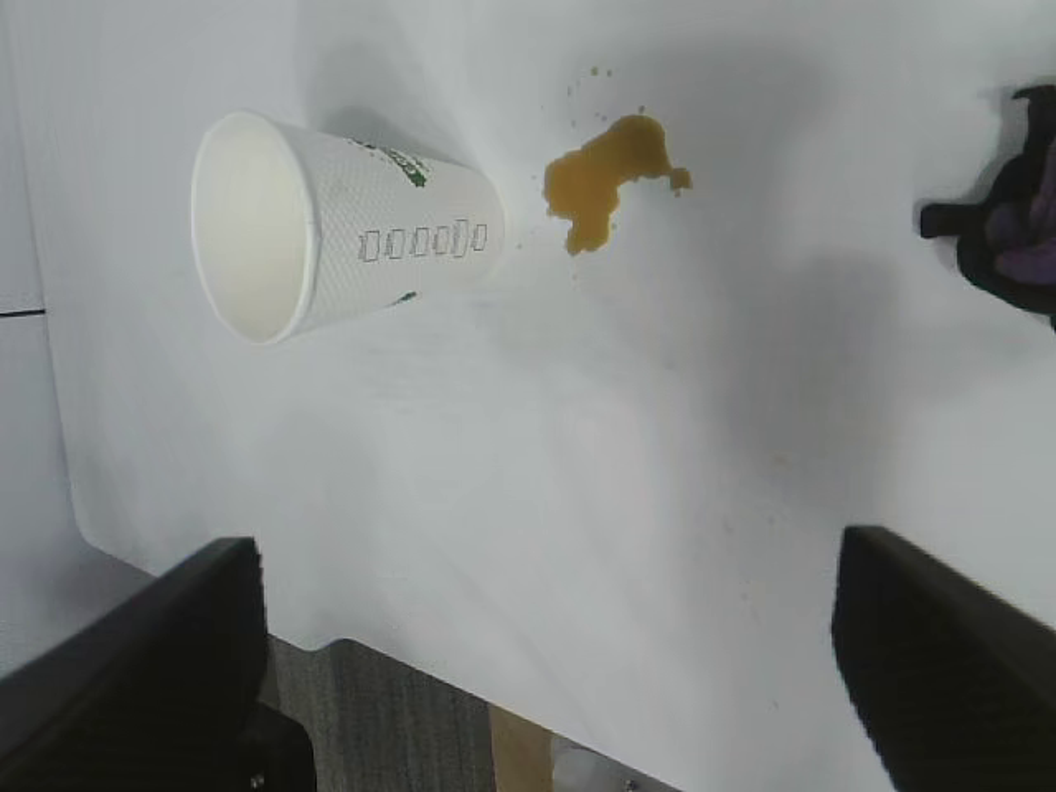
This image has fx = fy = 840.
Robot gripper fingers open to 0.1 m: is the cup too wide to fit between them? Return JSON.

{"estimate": false}

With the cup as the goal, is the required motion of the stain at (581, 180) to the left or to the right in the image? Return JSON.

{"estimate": "left"}

